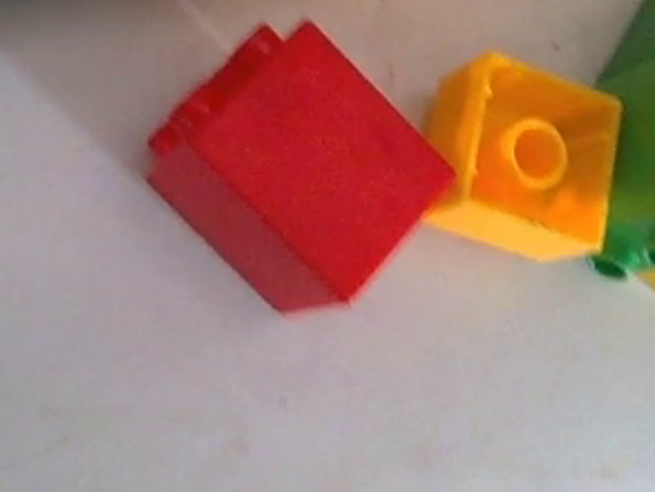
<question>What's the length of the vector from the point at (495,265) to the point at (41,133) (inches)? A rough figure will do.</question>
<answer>About 4 inches.</answer>
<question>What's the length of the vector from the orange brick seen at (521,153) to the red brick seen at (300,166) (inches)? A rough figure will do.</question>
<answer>About 2 inches.</answer>
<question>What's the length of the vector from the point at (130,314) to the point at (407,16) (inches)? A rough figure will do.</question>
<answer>About 3 inches.</answer>
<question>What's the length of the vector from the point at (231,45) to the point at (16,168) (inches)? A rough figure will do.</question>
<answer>About 2 inches.</answer>
